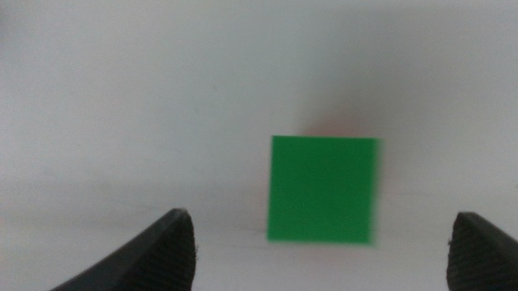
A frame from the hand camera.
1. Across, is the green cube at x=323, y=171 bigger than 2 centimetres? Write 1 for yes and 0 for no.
1
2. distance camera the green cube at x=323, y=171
The camera is 21.0 centimetres from the green cube at x=323, y=171.
